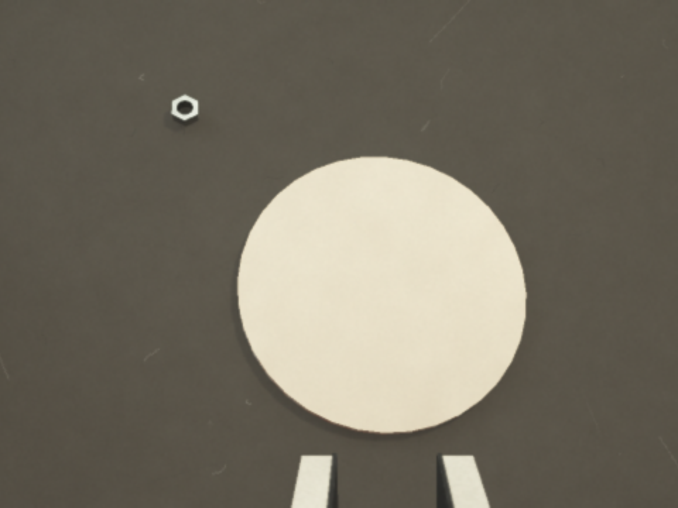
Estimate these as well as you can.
### Can you tell if the surface at (517, 44) is more than 0.2 m away from the camera? Yes or no?
Yes.

### how far between the coaster near (382, 295) and the surface at (109, 239)
Answer in m.
0.100 m.

### Depth reading at the surface at (109, 239), in m?
0.296 m.

### Is the nut near (185, 117) in excess of 0.23 m from the lens? Yes or no?
Yes.

### the camera and the surface at (439, 91) less than 0.44 m apart? Yes or no?
Yes.

